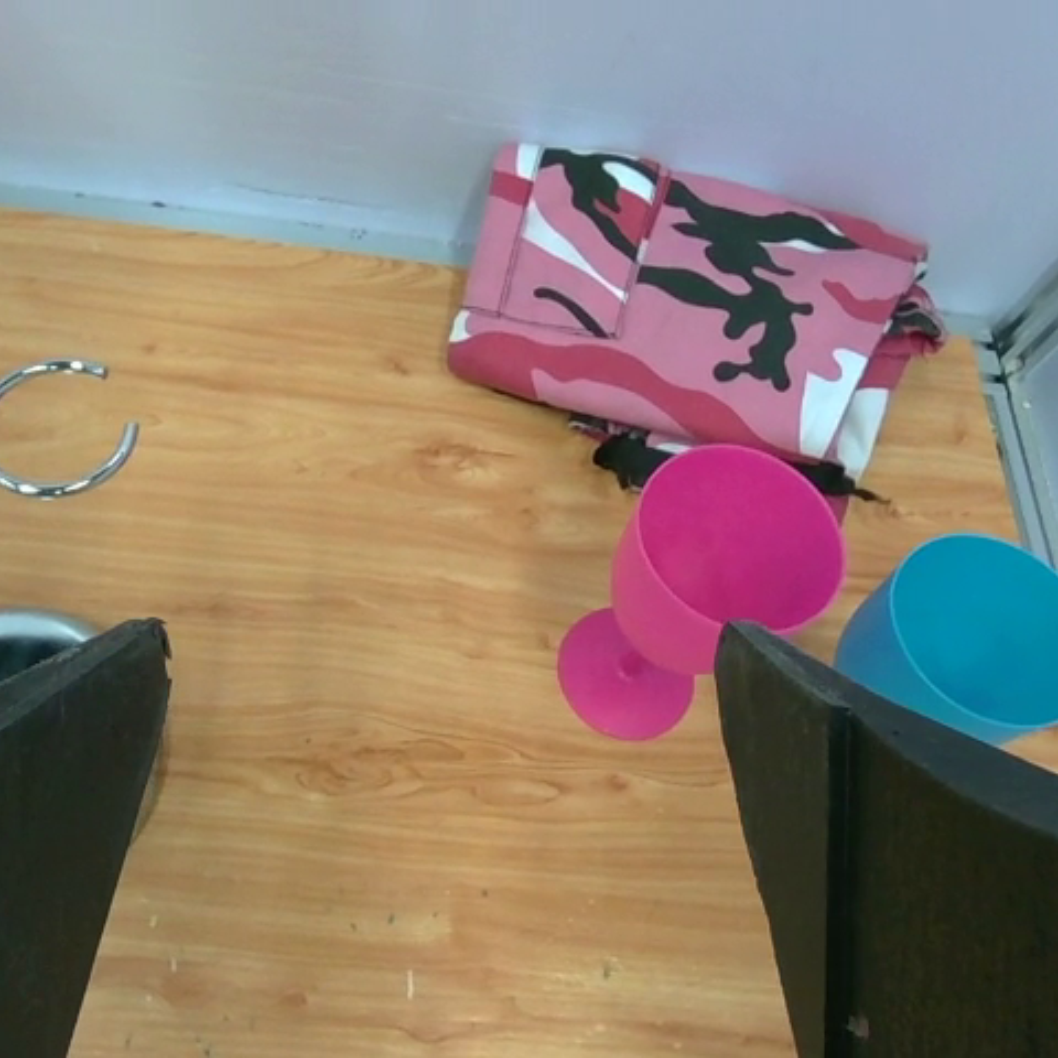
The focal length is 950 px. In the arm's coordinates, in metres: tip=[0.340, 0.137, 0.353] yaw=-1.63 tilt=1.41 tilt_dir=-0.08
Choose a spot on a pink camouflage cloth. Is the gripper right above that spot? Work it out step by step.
Pink camouflage cloth: pixel (695, 309)
Where the gripper would land: (378, 942)
Offset right in the picture: about 0.159 m
Offset up in the picture: about 0.325 m
Picture right, in the arm's axes = (cos(yaw), sin(yaw)) = (cos(-1.63), sin(-1.63)) = (-0.059, -0.998)
Picture up, in the arm's axes = (-sin(yaw), cos(yaw)) = (0.998, -0.059)
Move = offset right * picture right + offset up * picture up = 0.159 * (-0.059, -0.998) + 0.325 * (0.998, -0.059) = (0.315, -0.178) m
Target = tip + move = (0.340, 0.137) + (0.315, -0.178) = (0.655, -0.041) m
Length of the move = sqrt(0.315^2 + (-0.178)^2) = 0.362 m
Lined up (within 0.02 m)? 0.362 >= 0.02, so no
